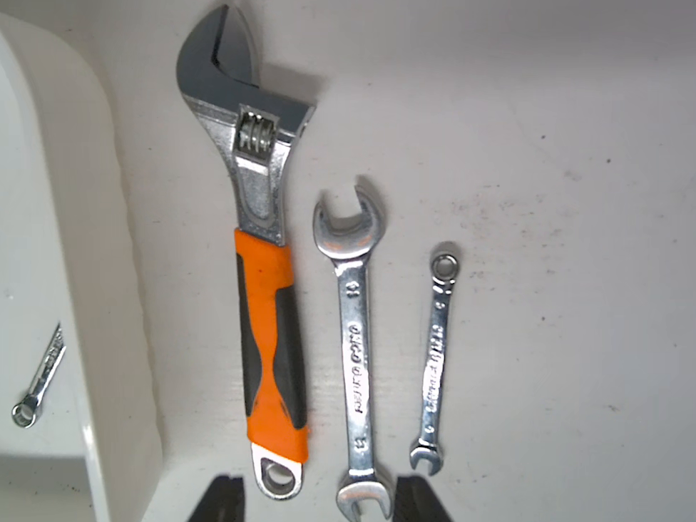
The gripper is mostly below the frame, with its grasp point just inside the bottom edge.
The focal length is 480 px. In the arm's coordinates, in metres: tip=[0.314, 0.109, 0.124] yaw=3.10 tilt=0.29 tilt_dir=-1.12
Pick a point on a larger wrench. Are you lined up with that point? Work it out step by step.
Larger wrench: at (350, 242)
Going straight down, the gripper lands at: (346, 297)
Offset right in the picture ≈ 0.002 m
Offset up in the picture ≈ 0.024 m
Picture right, in the arm's axes = (cos(yaw), sin(yaw)) = (cos(3.10), sin(3.10)) = (-0.999, 0.042)
Picture up, in the arm's axes = (-sin(yaw), cos(yaw)) = (-0.042, -0.999)
Move = offset right × picture right + offset up × picture up = 0.002 × (-0.999, 0.042) + 0.024 × (-0.042, -0.999) = (-0.003, -0.024) m
Goal = tip + move = (0.314, 0.109) + (-0.003, -0.024) = (0.311, 0.085) m
Distance to move = √((-0.003)² + (-0.024)²) = 0.024 m
Lined up (within 0.02 m)? 0.024 ≥ 0.02, so no
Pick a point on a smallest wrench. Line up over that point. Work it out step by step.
Smallest wrench: at (27, 411)
Going straight down, the gripper lands at: (346, 297)
Offset right in the picture ≈ -0.161 m
Offset up in the picture ≈ -0.067 m
Picture right, in the arm's axes = (cos(yaw), sin(yaw)) = (cos(3.10), sin(3.10)) = (-0.999, 0.042)
Picture up, in the arm's axes = (-sin(yaw), cos(yaw)) = (-0.042, -0.999)
Move = offset right × picture right + offset up × picture up = -0.161 × (-0.999, 0.042) + (-0.067) × (-0.042, -0.999) = (0.164, 0.060) m
Goal = tip + move = (0.314, 0.109) + (0.164, 0.060) = (0.478, 0.169) m
Distance to move = √(0.164² + 0.060²) = 0.175 m
Lined up already (within 0.02 m)? 0.175 ≥ 0.02, so no
